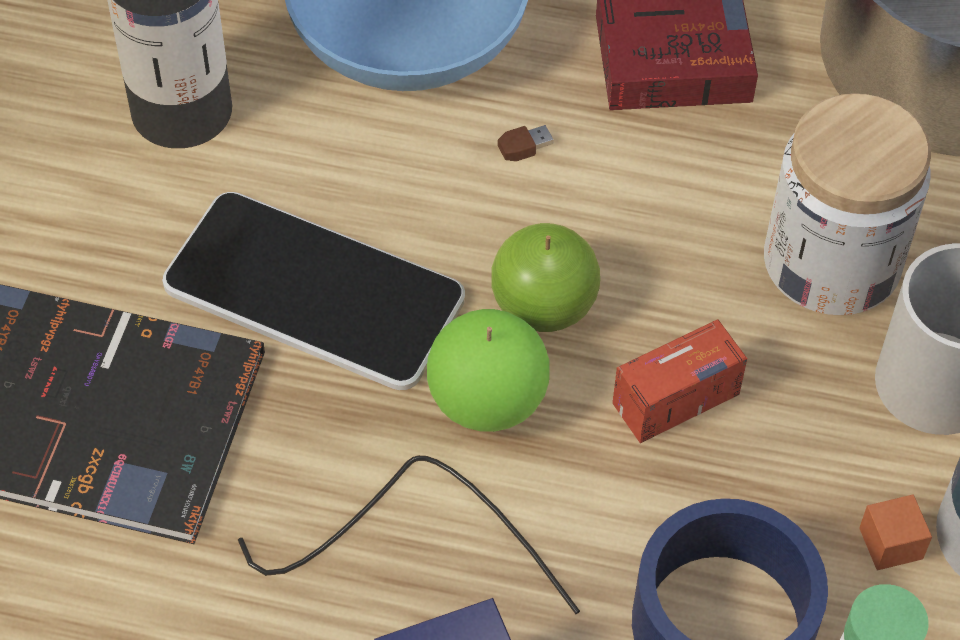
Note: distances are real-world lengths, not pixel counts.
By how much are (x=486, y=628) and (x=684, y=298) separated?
0.261 m

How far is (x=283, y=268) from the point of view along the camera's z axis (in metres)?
1.167

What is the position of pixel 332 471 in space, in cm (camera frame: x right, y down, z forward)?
(-7.8, 8.0, 110.5)

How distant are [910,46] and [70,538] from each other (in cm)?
53.1

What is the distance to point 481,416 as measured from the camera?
108.3 centimetres

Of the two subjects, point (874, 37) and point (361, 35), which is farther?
point (361, 35)

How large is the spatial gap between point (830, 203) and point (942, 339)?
0.092 metres

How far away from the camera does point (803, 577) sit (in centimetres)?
103.5

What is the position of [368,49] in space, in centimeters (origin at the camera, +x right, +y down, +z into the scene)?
(-6.7, -16.3, 126.2)

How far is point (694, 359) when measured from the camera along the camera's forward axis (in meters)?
1.101

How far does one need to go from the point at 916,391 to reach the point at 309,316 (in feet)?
1.080

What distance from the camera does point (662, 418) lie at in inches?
43.53

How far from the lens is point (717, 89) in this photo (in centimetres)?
123.3

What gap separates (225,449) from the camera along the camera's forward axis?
1.111 metres

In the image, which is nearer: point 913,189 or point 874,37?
point 913,189

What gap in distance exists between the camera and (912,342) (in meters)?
1.072

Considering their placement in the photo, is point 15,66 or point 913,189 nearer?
point 913,189
